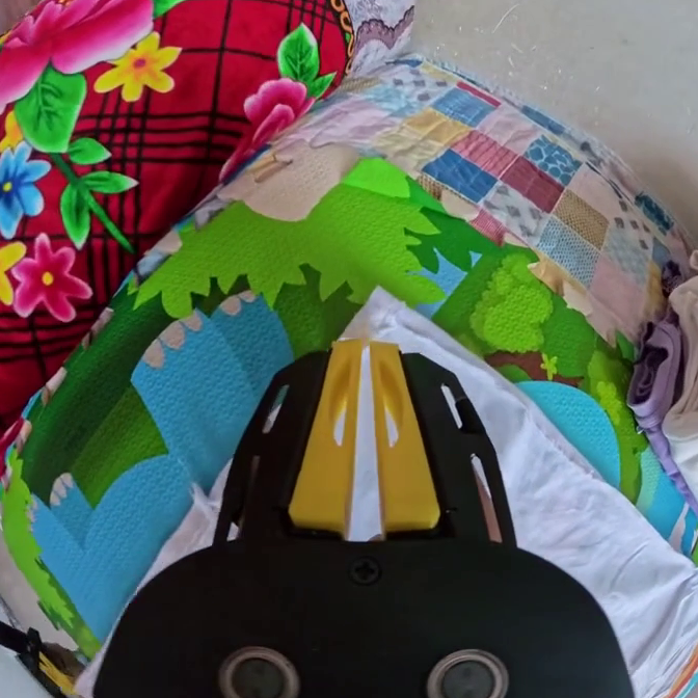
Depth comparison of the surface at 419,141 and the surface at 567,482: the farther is the surface at 419,141.
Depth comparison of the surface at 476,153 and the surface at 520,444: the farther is the surface at 476,153.
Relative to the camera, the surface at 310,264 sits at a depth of 307 mm.
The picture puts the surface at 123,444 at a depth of 252 mm.
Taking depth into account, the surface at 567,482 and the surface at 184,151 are 551 mm apart.
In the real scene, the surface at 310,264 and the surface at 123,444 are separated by 284 mm, point to point.
